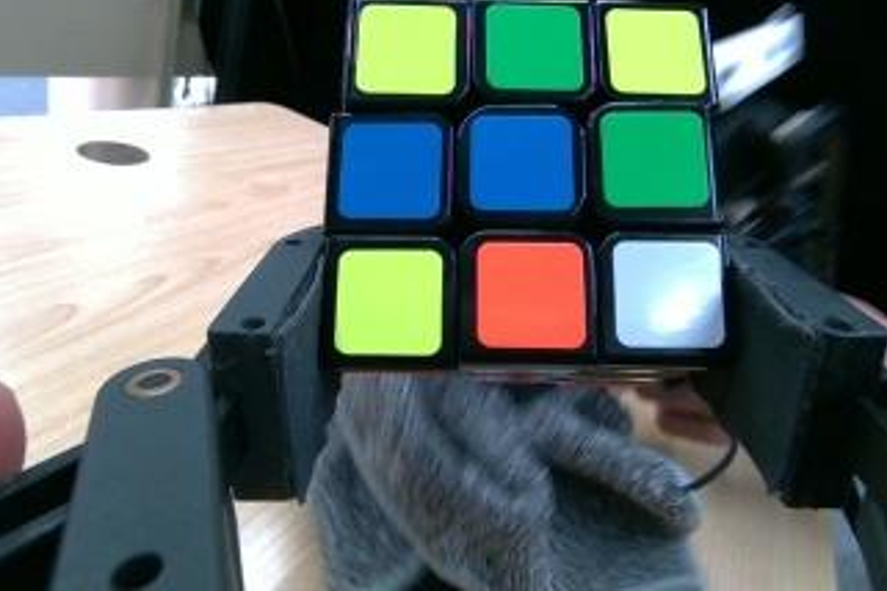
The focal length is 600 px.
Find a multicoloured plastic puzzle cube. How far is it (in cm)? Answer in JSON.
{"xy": [531, 183], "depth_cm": 9.5}
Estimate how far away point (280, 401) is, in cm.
7.5
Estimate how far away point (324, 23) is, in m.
1.518
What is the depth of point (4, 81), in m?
1.445
